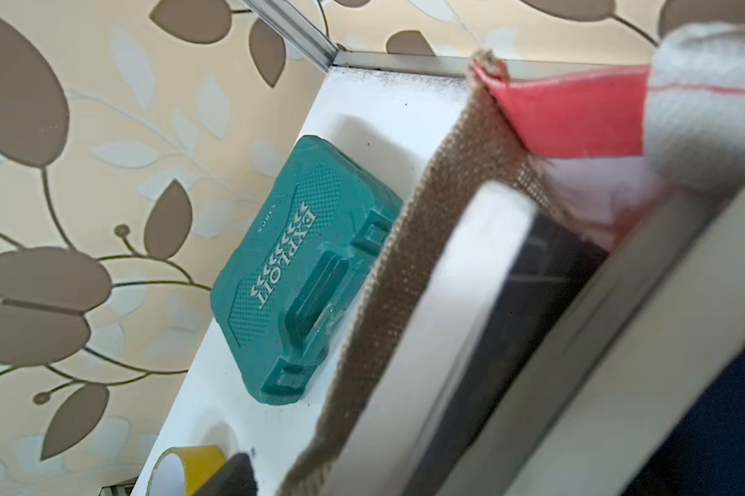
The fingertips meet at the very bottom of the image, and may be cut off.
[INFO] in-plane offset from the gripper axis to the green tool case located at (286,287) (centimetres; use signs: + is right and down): -15, 15
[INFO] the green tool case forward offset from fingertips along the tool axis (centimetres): 32
